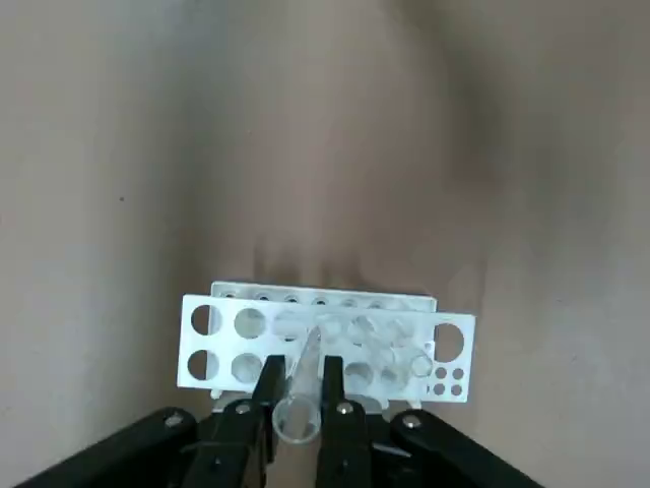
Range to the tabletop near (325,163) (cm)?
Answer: 38.8 cm
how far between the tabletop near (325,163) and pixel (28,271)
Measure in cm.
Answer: 30.5 cm
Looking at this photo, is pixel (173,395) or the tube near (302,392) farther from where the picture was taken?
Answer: pixel (173,395)
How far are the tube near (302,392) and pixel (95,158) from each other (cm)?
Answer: 34.9 cm
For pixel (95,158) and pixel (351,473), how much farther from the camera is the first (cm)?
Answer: 29.8 cm
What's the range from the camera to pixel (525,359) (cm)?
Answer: 40.8 cm
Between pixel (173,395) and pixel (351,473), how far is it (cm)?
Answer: 36.1 cm
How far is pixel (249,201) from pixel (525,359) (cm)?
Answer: 32.6 cm
